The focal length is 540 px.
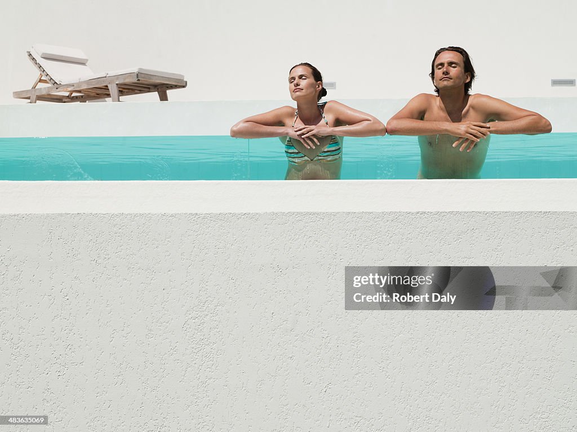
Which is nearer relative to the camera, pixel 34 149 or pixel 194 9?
pixel 34 149

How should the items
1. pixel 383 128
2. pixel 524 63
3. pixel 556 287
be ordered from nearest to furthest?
pixel 556 287 < pixel 383 128 < pixel 524 63

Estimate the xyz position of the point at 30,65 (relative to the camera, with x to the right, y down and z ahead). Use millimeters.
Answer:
(-4154, -2429, 8703)

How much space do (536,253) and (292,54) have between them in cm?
692

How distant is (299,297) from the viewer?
1.92 metres

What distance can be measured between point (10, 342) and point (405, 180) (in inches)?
61.4

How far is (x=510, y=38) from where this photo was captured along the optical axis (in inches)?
313

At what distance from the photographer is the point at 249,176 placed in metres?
2.22

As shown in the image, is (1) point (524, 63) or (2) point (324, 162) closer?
(2) point (324, 162)

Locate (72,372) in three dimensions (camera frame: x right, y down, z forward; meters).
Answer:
(-0.79, 0.57, 1.97)

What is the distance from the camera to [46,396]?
1.98 meters

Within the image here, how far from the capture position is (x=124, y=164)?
7.64 feet

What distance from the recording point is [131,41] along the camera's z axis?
28.0 feet

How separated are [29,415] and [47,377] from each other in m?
0.16

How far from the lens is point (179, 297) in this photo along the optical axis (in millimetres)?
1940

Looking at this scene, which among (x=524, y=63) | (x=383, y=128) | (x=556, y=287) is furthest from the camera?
(x=524, y=63)

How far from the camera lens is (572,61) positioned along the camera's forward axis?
7.91 m

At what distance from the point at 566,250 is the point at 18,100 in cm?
883

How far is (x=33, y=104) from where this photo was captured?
5289 millimetres

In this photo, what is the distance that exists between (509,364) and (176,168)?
1.51m

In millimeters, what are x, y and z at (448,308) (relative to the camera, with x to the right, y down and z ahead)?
(568, 329, 1915)

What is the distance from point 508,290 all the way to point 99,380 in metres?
1.50

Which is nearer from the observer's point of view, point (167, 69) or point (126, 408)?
point (126, 408)
